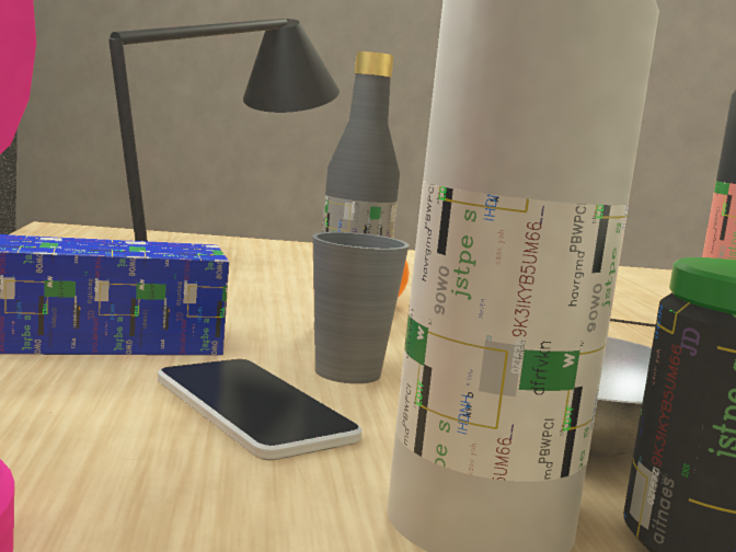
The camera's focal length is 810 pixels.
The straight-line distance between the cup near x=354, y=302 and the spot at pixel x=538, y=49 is 27 cm.
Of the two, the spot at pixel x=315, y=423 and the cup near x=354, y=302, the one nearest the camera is the spot at pixel x=315, y=423.
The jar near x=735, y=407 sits 33 cm from the camera.
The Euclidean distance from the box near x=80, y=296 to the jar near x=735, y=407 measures 41 cm.
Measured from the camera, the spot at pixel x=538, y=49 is 30 cm away.
